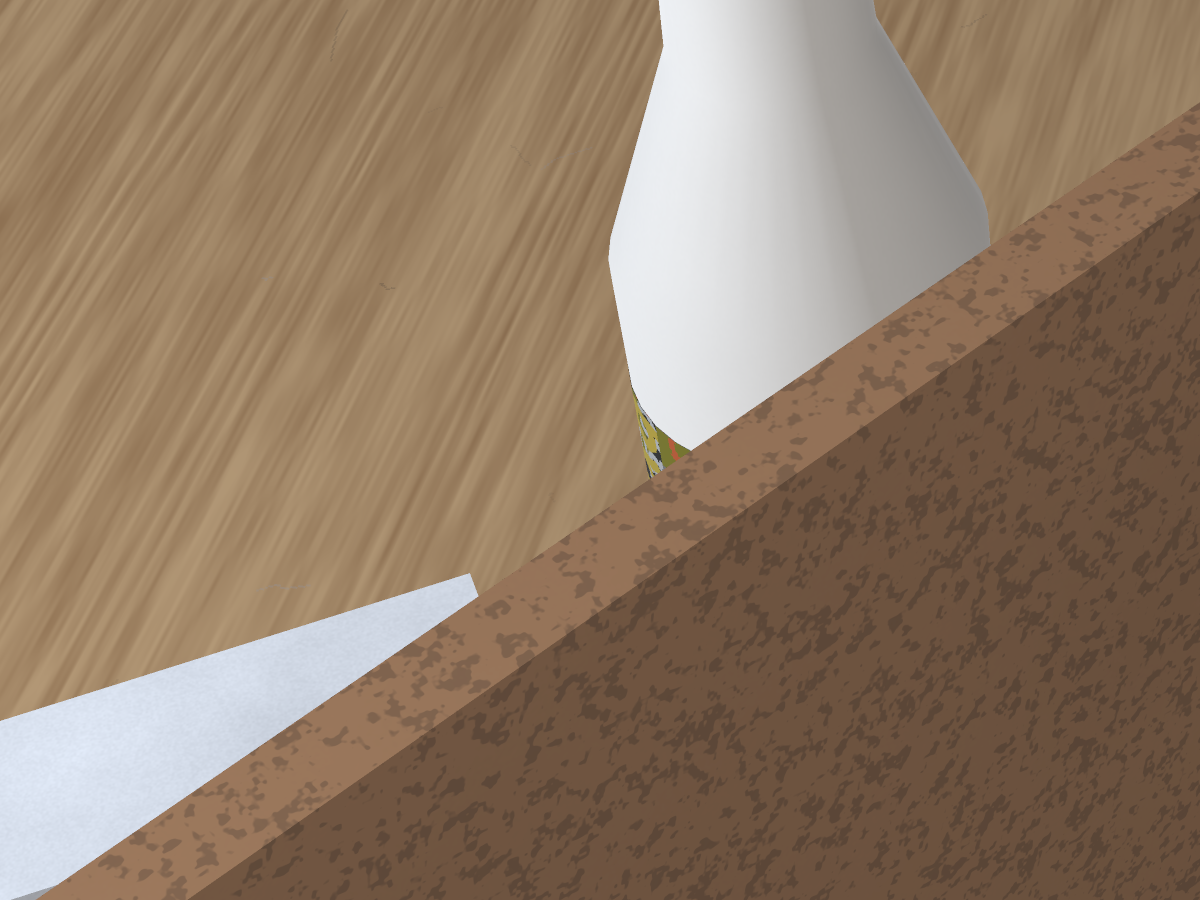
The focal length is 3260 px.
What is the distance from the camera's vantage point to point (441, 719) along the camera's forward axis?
0.341 meters

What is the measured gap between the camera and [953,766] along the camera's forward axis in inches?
16.21

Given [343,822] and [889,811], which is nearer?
[343,822]

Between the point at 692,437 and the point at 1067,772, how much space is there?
0.342ft

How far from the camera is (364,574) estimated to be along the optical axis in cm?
66.9

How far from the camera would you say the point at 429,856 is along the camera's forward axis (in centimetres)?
35.1

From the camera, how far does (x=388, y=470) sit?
0.690 m

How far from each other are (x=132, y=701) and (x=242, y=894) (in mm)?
279

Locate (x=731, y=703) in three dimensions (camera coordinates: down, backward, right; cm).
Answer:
(2.9, -37.4, 1.5)

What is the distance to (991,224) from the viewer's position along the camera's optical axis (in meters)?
0.718

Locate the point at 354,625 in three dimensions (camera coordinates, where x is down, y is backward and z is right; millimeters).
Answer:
(33, -615, -46)

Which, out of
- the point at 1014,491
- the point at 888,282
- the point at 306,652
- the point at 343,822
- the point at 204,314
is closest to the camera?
the point at 343,822

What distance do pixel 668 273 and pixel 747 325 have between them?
0.59 inches

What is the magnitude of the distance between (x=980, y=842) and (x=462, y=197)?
0.353 m

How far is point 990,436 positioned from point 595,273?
350 millimetres

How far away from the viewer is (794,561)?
1.206 ft

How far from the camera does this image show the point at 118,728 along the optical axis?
60.5 centimetres

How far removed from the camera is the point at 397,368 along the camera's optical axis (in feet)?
2.338

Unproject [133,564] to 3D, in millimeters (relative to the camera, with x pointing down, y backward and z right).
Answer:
(24, -681, -97)

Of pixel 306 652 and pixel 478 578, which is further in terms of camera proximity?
pixel 478 578

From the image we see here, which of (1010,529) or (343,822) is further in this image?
(1010,529)

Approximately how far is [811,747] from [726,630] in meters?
0.030

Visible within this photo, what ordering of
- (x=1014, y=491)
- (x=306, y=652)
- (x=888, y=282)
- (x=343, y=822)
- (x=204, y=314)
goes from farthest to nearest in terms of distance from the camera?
(x=204, y=314) > (x=306, y=652) > (x=888, y=282) > (x=1014, y=491) > (x=343, y=822)
